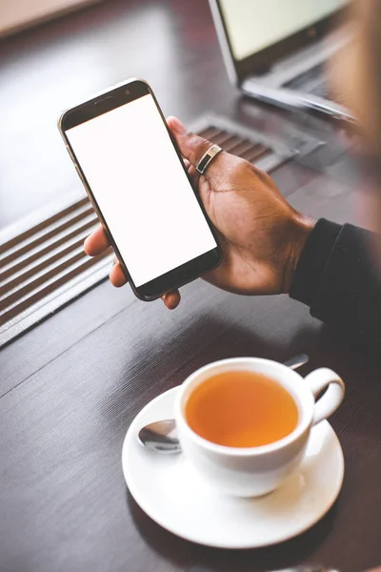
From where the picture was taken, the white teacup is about 61.5 centimetres away.
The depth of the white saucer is 64.0 centimetres.
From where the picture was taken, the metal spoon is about 67.9 centimetres away.
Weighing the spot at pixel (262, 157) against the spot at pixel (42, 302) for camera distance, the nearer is the spot at pixel (42, 302).
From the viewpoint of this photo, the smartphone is 80.2 centimetres away.
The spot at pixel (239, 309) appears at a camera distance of 81.7 centimetres.
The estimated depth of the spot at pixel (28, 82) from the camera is 120.0 centimetres.
